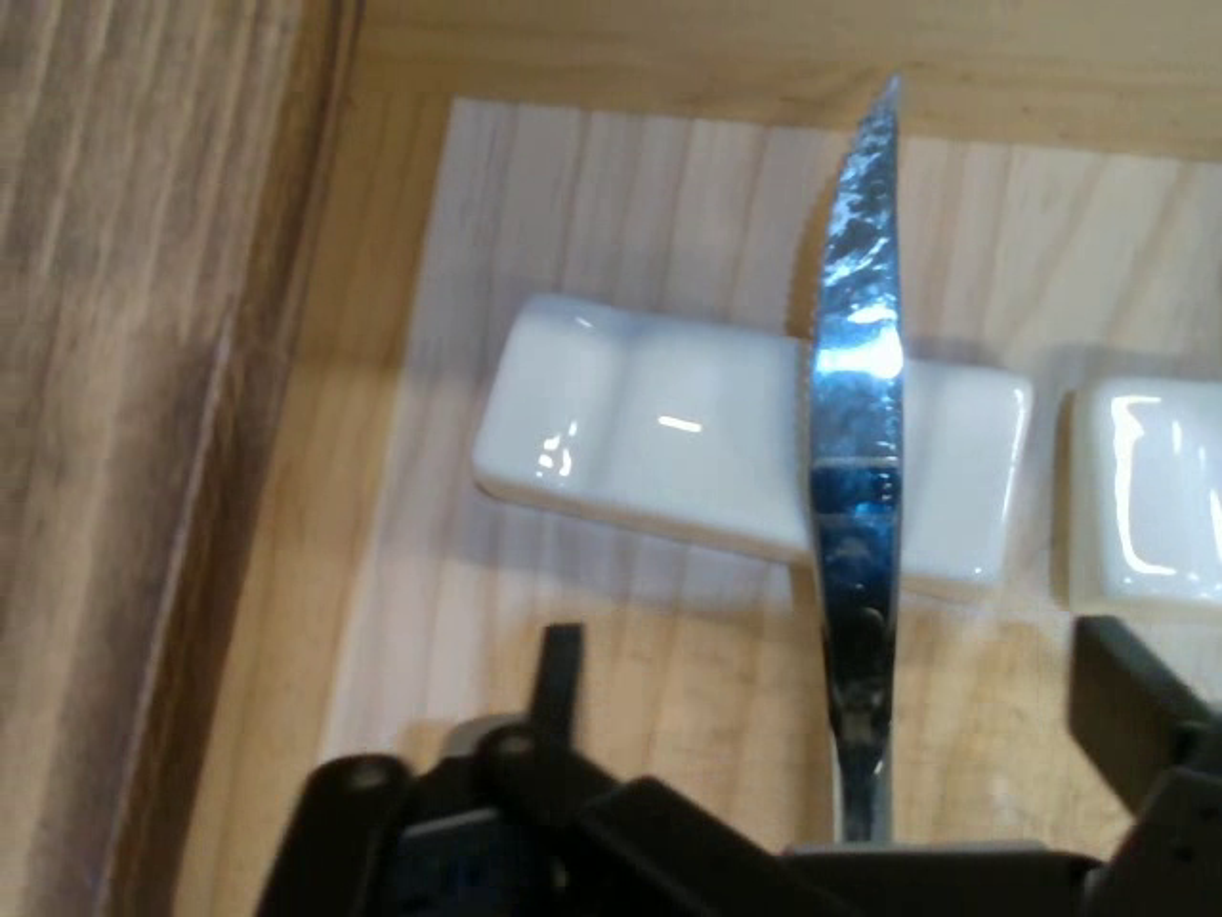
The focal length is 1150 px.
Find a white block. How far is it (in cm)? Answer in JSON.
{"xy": [1148, 434], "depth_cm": 21.1}
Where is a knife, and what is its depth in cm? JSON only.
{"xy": [860, 352], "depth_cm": 22.1}
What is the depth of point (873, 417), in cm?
21.8
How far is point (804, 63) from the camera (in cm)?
22.3
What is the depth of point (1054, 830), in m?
0.219
